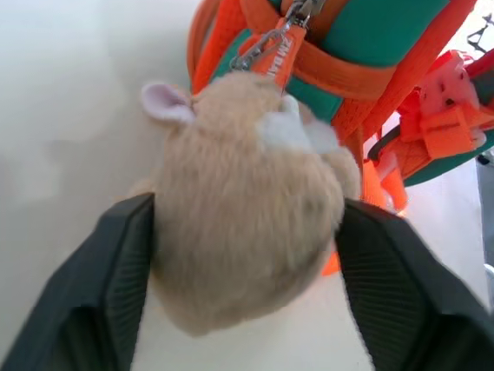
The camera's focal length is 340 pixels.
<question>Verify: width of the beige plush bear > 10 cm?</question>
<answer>no</answer>
